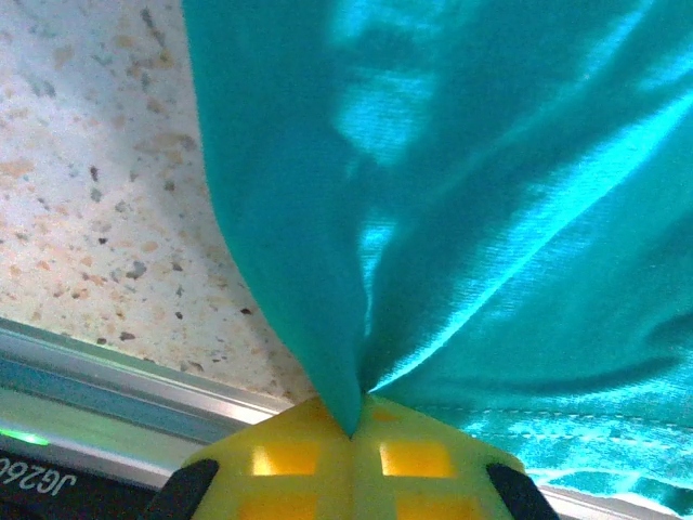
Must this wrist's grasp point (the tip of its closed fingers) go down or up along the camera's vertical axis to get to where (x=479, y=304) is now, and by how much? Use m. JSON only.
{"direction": "up", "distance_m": 0.026}

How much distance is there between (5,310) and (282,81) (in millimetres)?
73

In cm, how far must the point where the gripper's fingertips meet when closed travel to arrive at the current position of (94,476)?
7.7

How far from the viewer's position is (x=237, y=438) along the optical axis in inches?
2.74

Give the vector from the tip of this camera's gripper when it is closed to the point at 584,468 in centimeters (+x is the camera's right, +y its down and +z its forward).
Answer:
(5.4, 1.4, 0.3)

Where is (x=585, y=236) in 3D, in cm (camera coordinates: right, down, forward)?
(4.2, -0.4, 7.4)

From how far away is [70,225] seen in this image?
0.07 meters

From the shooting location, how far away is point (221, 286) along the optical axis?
7.8cm

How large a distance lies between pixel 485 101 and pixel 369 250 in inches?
1.19

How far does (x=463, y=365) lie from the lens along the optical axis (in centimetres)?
8.5

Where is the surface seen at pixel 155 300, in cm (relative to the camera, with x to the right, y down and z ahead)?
(-3.7, 0.8, 8.1)

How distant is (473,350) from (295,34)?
6.4 centimetres

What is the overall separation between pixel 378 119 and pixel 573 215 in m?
0.04

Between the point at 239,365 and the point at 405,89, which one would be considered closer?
the point at 405,89

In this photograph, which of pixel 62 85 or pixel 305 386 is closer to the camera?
pixel 62 85

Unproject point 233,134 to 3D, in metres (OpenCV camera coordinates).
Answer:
(-0.017, -0.019, 0.064)

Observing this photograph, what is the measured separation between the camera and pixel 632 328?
82mm

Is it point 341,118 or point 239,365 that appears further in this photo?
point 239,365

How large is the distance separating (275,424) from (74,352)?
5.2cm

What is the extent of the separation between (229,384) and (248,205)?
4.2cm

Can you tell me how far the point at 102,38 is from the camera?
0.06 metres

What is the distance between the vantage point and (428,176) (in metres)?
0.07

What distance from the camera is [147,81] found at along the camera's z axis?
0.200 ft

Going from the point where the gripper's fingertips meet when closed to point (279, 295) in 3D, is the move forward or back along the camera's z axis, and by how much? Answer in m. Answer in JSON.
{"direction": "back", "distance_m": 0.017}

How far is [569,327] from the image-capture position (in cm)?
8.2
